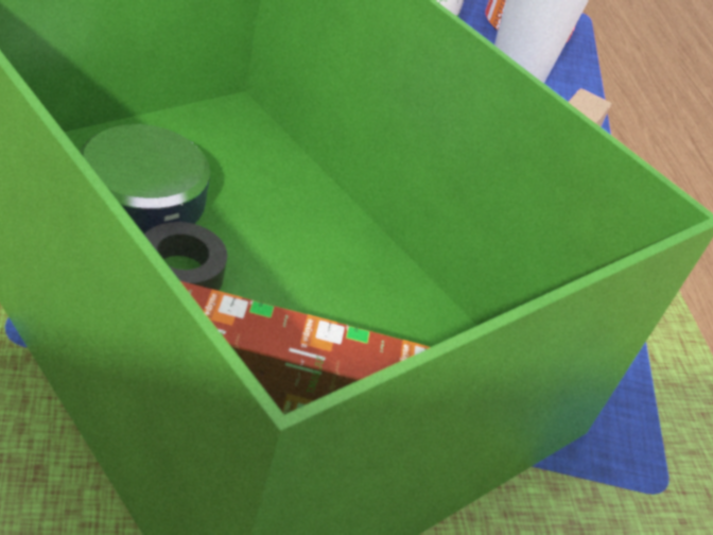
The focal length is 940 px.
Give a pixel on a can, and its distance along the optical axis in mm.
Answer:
(151,173), 591 mm

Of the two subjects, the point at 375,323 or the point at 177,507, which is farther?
the point at 375,323

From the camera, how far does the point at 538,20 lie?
76.0cm

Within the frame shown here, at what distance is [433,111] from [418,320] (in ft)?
0.431

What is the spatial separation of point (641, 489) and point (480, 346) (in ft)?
0.767

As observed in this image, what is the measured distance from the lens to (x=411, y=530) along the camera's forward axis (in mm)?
475

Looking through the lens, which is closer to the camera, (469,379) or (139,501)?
(469,379)

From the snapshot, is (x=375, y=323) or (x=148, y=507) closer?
(x=148, y=507)

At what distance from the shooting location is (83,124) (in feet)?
2.179

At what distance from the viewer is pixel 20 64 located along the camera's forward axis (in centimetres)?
59.9

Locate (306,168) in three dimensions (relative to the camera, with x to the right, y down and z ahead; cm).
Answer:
(-3.7, -7.3, 68.9)

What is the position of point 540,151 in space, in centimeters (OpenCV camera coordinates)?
(10.2, -6.5, 52.4)

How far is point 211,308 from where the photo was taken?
0.503m

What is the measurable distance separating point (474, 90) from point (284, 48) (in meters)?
0.191

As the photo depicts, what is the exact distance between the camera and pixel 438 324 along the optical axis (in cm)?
60.2

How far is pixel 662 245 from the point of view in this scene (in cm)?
42.8

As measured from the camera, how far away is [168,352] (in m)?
0.362

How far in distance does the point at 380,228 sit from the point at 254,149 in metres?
0.116
